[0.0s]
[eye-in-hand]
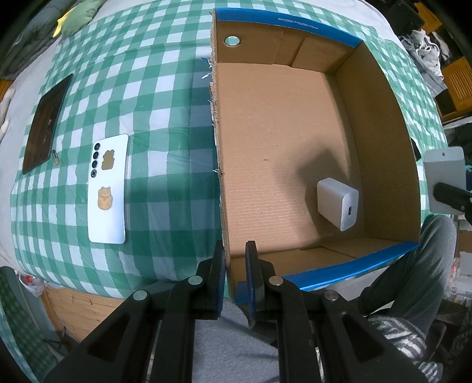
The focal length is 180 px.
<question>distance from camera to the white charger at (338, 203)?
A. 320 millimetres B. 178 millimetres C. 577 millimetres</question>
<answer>B</answer>
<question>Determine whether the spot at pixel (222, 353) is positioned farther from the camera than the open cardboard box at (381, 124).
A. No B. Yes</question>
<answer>A</answer>
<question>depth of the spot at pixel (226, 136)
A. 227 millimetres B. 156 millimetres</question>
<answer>A</answer>
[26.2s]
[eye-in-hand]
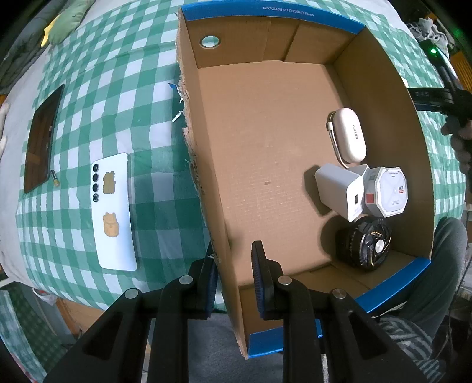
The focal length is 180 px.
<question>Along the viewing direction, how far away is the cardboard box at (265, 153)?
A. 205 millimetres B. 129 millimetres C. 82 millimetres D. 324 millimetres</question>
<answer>A</answer>
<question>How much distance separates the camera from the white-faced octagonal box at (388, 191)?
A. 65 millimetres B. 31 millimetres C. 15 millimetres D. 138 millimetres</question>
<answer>D</answer>
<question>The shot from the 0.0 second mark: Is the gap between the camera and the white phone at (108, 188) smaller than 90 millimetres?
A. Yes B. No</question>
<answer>B</answer>
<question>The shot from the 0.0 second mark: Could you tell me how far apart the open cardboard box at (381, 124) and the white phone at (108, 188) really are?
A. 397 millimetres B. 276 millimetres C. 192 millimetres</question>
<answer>A</answer>
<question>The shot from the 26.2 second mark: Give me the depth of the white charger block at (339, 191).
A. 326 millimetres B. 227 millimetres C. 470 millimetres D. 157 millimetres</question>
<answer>D</answer>
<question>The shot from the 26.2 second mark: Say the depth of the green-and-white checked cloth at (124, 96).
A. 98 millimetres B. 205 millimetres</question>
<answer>B</answer>
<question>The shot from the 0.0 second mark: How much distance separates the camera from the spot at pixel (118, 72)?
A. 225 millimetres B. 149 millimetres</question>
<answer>A</answer>
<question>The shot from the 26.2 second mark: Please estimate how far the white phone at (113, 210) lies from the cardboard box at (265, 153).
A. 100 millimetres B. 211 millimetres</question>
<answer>B</answer>
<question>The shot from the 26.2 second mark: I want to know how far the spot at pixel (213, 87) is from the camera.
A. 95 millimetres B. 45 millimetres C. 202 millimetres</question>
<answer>C</answer>
